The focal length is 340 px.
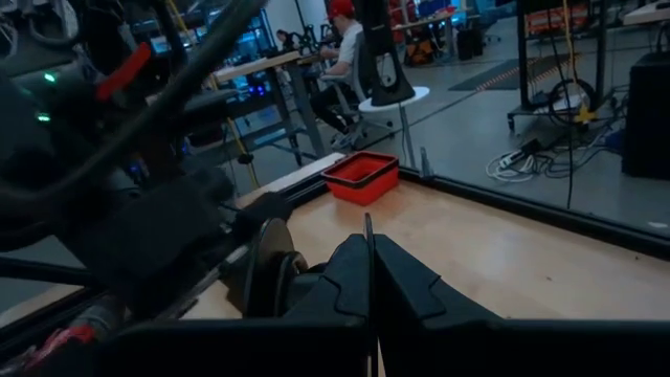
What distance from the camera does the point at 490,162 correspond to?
2.311 meters

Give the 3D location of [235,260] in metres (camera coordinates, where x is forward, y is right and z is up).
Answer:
(0.224, -0.068, -0.046)

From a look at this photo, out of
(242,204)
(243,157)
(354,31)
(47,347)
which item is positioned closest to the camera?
(47,347)

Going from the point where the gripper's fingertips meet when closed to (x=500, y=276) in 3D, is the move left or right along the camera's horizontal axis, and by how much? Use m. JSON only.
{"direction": "right", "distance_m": 0.174}

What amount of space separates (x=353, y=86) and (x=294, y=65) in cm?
52.3

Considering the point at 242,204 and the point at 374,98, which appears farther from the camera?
the point at 374,98

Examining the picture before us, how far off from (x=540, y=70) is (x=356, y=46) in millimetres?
1879

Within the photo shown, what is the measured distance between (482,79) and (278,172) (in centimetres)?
293.3

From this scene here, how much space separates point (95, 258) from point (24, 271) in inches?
17.05

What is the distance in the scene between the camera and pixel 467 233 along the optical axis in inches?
18.46

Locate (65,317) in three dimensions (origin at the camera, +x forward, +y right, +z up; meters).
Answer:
(0.508, -0.412, -0.193)

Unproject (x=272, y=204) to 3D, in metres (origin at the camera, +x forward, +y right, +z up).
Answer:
(0.254, -0.048, -0.011)

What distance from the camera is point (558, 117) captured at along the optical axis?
2.243 metres

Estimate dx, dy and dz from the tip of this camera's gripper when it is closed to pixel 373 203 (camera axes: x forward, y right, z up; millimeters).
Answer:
(500, 53, -6)

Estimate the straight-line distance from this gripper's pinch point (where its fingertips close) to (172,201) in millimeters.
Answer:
123

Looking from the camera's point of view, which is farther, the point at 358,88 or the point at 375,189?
the point at 358,88

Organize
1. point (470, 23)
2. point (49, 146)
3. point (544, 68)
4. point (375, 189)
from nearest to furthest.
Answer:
point (49, 146), point (375, 189), point (544, 68), point (470, 23)

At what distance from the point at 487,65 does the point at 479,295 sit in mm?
5188

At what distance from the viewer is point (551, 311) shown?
32.7 cm

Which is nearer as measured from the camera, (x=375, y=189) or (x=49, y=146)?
(x=49, y=146)

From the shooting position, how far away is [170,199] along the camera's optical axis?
0.594ft

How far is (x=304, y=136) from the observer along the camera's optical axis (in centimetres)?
329.2

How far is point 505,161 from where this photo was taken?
2.215 metres

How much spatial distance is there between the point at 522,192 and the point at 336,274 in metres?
2.101

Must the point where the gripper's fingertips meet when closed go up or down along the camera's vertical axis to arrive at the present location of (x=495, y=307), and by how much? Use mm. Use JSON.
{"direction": "down", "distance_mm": 102}

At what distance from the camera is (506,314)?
0.338 meters

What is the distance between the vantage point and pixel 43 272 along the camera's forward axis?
18.94 inches
